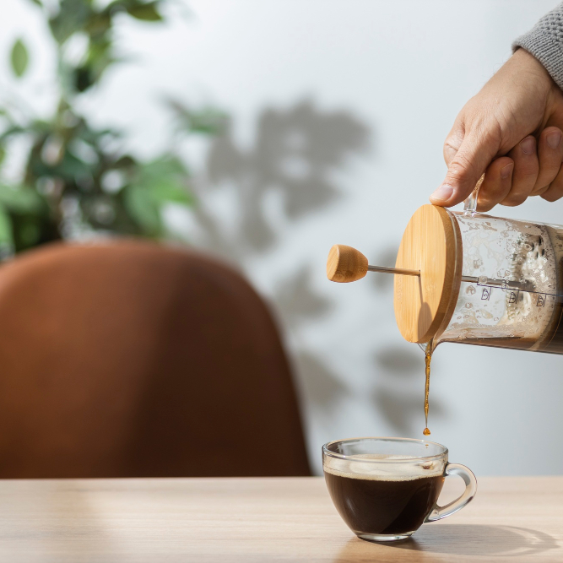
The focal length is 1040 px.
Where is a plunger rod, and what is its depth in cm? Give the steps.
Location: (355, 265)
Edge pixels: (327, 262), (420, 274)
Size in pixels = √((420 − 327)² + (274 − 262)²) = 94 px
Physical size ≈ 5.9 cm
Distance = focal length × physical size ÷ size in pixels = 1040 × 5.9 ÷ 94 = 65.3 cm
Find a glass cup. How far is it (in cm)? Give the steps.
Location: (391, 484)
Edge pixels: (325, 479), (475, 490)
Size in pixels = √((475 − 325)² + (490 − 479)²) = 150 px
Physical size ≈ 9.6 cm
Distance = focal length × physical size ÷ size in pixels = 1040 × 9.6 ÷ 150 = 66.6 cm
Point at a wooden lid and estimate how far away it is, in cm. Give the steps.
Location: (435, 278)
Edge pixels: (418, 342), (435, 205)
Size in pixels = √((435 − 418)² + (342 − 205)²) = 138 px
Physical size ≈ 8.7 cm
Distance = focal length × physical size ÷ size in pixels = 1040 × 8.7 ÷ 138 = 65.6 cm
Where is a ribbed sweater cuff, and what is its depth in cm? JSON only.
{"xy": [561, 73], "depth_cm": 75.7}
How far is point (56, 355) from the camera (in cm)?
104.3
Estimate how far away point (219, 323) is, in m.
1.096
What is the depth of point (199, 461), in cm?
107.3
